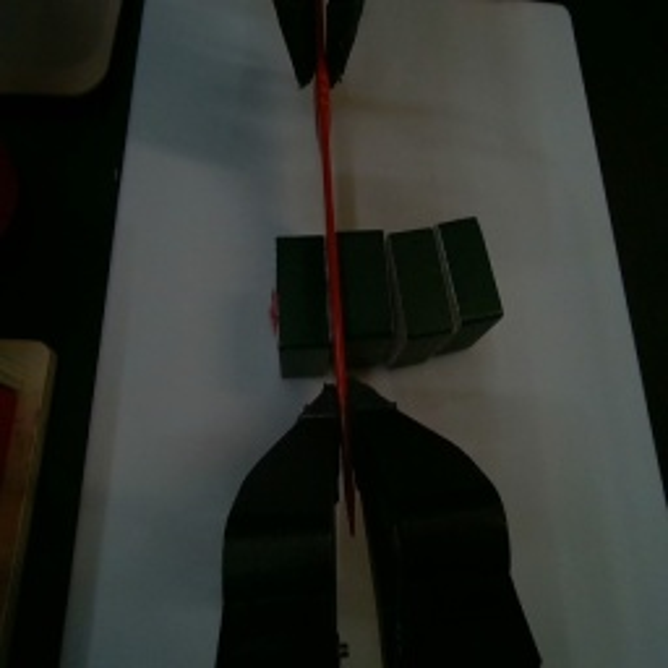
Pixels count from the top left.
Let me know the depth of the roll located at (395, 293). In cm, please.
Roughly 16.1 centimetres.
How far off is the spot at pixel (624, 121) from whoever took this picture? In cm, please.
Close to 23.7 centimetres.
Please compute the straight-line distance between the spot at pixel (575, 494) and the spot at pixel (481, 27). In cm, please.
My estimate is 20.5 centimetres.
Which is nearer to us in this shot, the spot at pixel (384, 408) or the spot at pixel (322, 337)?
The spot at pixel (384, 408) is closer to the camera.
